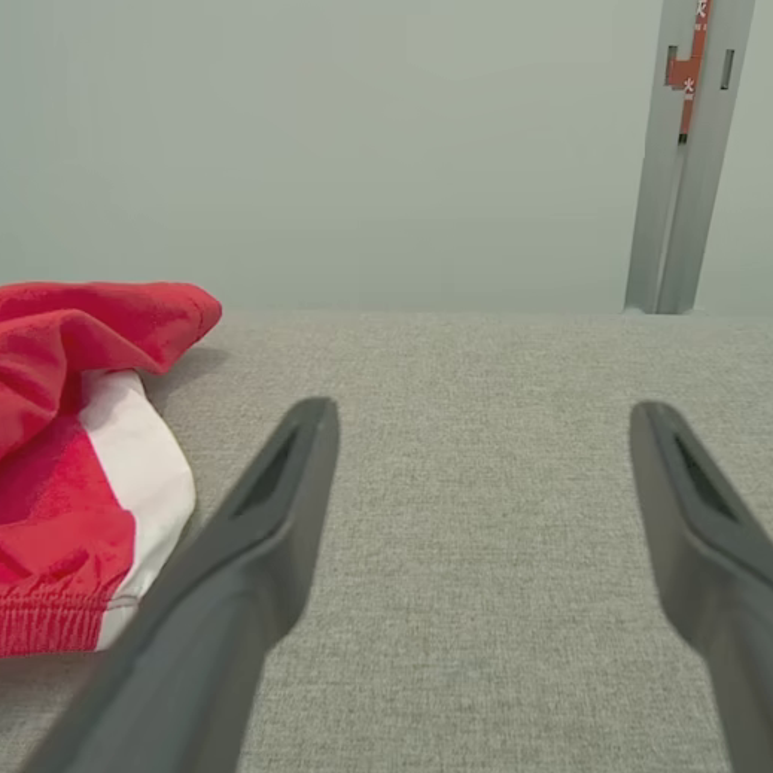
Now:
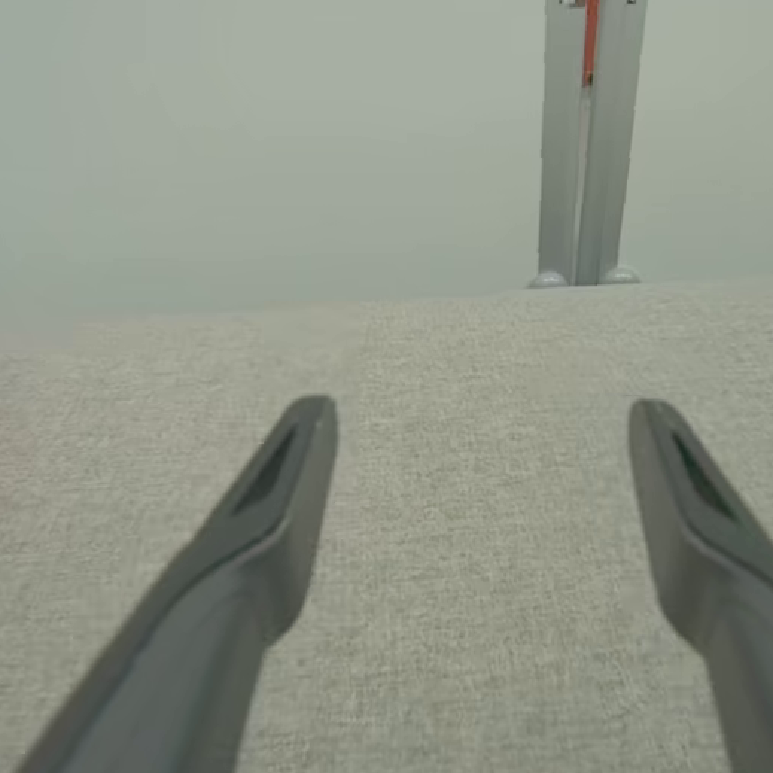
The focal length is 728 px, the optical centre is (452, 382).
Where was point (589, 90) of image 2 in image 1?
[682, 147]
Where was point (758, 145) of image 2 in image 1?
out of view
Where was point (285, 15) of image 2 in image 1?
[439, 81]
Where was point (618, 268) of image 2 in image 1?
[694, 308]
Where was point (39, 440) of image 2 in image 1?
[294, 381]
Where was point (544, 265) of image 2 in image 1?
[630, 301]
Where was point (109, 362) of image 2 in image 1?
[328, 336]
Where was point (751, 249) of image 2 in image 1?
out of view
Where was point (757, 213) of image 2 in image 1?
out of view
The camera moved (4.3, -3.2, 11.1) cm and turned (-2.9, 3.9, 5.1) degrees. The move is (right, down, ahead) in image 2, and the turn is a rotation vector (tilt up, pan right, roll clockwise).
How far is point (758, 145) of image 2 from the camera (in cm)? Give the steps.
In image 1: out of view, so can't triangulate
Depth ≈ 63.0 cm
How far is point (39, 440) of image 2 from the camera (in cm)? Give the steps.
In image 1: (294, 381)
Lens distortion: small
Without the rotation = (294, 381) rotated by (2.9, -3.9, -5.1) degrees = (240, 360)
Parallax in x = 240 - 39 = 201 px
Pixels from centre = 240 - 452 = -212 px
Depth = (focal length × move right - pixels from centre × move ahead) / parallax = (728 × 4.3 - (-212) × 11.1) / 201 = (3130.4 - (-2353.2)) / 201 = 5483.6 / 201 = 27.3 cm
